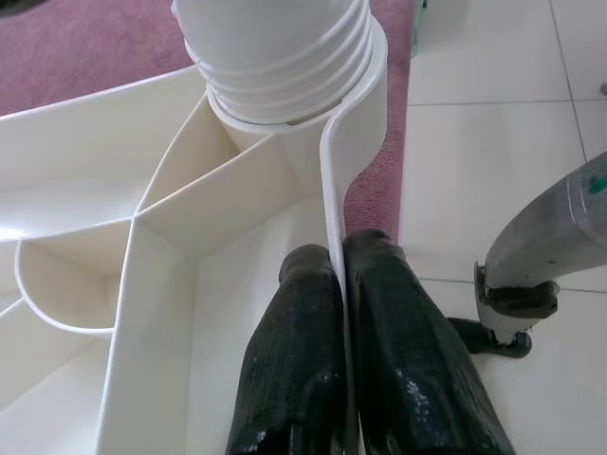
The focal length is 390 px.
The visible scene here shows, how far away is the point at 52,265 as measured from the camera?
0.17 m

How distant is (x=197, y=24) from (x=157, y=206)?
0.07m

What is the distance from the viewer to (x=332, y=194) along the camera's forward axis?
0.323 feet

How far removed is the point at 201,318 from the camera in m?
0.16

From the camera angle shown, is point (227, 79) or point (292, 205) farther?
point (292, 205)

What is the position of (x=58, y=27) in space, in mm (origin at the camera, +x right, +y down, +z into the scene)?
(-237, -190, 365)

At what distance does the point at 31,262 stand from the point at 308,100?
0.15 meters

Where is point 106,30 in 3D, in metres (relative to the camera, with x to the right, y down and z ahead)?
(-0.177, -0.172, 0.337)

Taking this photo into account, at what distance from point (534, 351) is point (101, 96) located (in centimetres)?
87.4

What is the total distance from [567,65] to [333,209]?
4.332ft

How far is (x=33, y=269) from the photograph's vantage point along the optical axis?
0.553 feet

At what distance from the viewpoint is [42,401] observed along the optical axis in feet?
0.60

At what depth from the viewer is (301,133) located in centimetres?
12.0

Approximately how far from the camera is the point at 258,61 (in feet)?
0.32

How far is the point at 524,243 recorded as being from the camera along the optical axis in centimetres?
42.2

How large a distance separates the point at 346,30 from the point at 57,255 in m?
0.16

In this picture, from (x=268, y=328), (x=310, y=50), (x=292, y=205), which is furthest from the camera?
(x=292, y=205)

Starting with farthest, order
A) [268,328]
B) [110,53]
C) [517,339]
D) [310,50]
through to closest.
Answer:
[517,339], [110,53], [310,50], [268,328]

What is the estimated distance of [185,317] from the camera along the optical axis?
159 millimetres

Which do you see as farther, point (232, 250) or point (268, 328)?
point (232, 250)

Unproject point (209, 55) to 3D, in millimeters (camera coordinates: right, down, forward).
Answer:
(-25, -44, 100)
